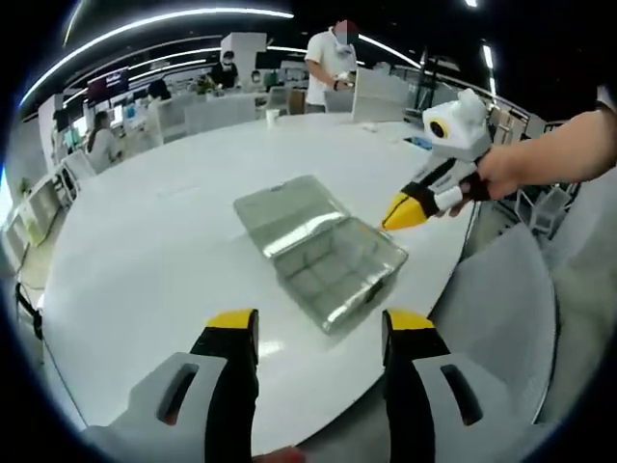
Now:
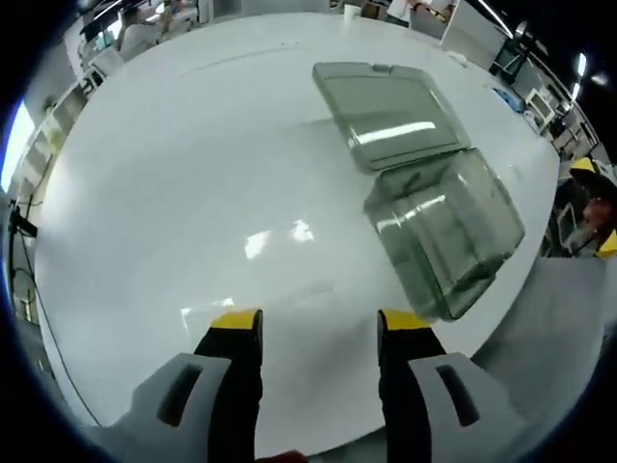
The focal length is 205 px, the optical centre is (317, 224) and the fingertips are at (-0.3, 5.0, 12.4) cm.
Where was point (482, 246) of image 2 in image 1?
[372, 279]
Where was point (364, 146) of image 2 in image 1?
[267, 245]
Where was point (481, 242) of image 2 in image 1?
[371, 276]
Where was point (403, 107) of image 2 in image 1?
[295, 209]
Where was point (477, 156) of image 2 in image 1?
[355, 221]
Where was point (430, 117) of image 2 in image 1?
[316, 207]
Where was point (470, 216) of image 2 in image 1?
[360, 262]
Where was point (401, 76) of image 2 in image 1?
[293, 187]
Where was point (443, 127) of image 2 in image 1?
[328, 210]
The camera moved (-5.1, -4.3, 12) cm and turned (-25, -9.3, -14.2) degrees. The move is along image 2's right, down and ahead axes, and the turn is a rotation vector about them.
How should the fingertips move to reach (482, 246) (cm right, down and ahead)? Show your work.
Same point in image 1: (372, 279)
Lens distortion: too large to triangulate
Estimated depth ≈ 16.2 cm
Right of the camera ≈ 17.3 cm
Down from the camera ≈ 2.4 cm
Offset = (right, down, depth) - fingertips = (17.3, 2.4, 16.2) - (-0.3, 5.0, 12.4) = (17.6, -2.6, 3.8) cm
Between the fingers? no
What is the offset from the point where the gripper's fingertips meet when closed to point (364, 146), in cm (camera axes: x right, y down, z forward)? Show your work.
Same point in image 1: (267, 245)
Lens distortion: too large to triangulate
Estimated depth ≈ 15.1 cm
Right of the camera ≈ 3.8 cm
Down from the camera ≈ -6.2 cm
Offset = (right, down, depth) - fingertips = (3.8, -6.2, 15.1) - (-0.3, 5.0, 12.4) = (4.1, -11.2, 2.7) cm
Between the fingers? no
